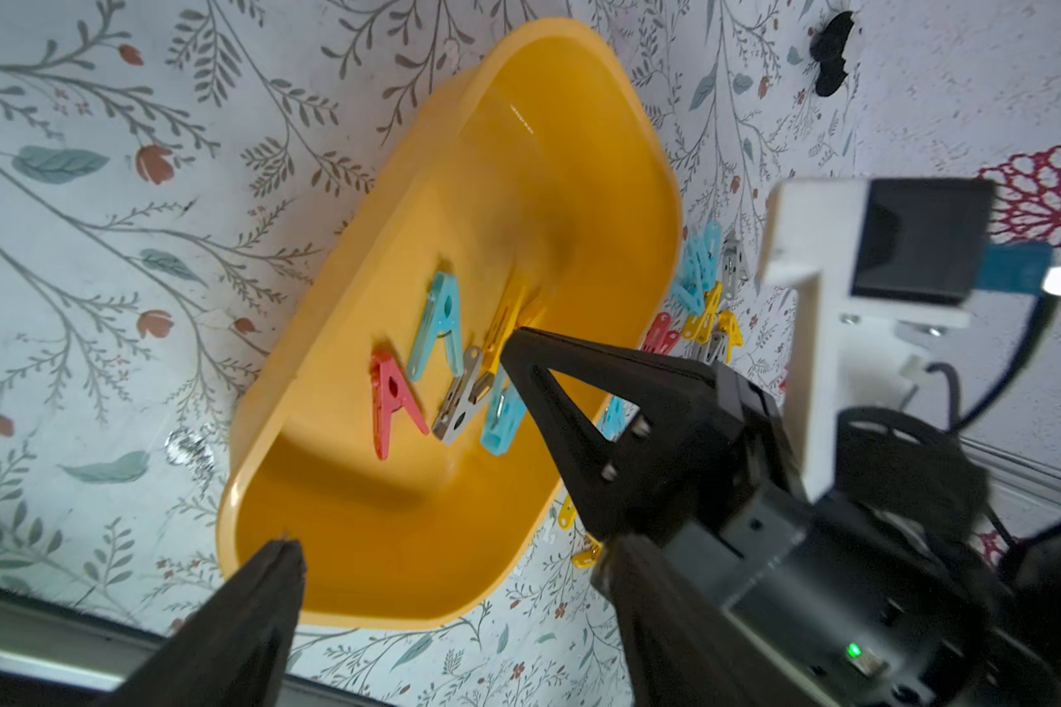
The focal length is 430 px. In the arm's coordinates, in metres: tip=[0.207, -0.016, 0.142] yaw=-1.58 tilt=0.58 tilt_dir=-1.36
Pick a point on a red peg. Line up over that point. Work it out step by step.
Red peg: pixel (392, 395)
Spot straight below the gripper: (311, 347)
Gap right in the picture: about 0.033 m
Gap up in the picture: about -0.028 m
Picture right, in the arm's axes = (cos(yaw), sin(yaw)) = (cos(-1.58), sin(-1.58)) = (-0.009, -1.000)
Picture up, in the arm's axes = (-sin(yaw), cos(yaw)) = (1.000, -0.009)
Move = gap right * picture right + gap up * picture up = 0.033 * (-0.009, -1.000) + (-0.028) * (1.000, -0.009) = (-0.028, -0.033) m
Target = tip + move = (0.207, -0.016) + (-0.028, -0.033) = (0.179, -0.049) m
Length of the move = sqrt((-0.028)^2 + (-0.033)^2) = 0.043 m
Lined up before moving (within 0.02 m)? 0.043 >= 0.02, so no
